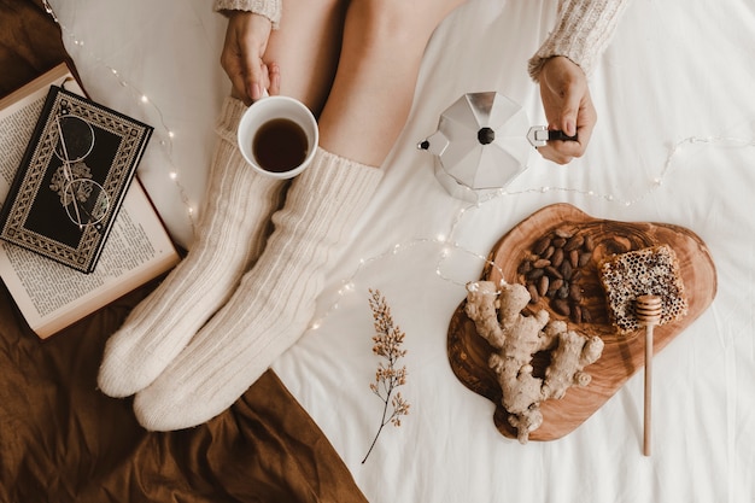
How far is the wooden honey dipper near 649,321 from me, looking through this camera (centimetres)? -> 78.4 cm
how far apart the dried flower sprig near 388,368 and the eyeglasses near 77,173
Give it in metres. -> 0.413 m
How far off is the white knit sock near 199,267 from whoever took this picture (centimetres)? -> 84.5 cm
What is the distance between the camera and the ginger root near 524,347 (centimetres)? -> 79.1 cm
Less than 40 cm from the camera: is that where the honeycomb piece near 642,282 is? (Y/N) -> N
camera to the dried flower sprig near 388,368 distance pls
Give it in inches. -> 32.8 in
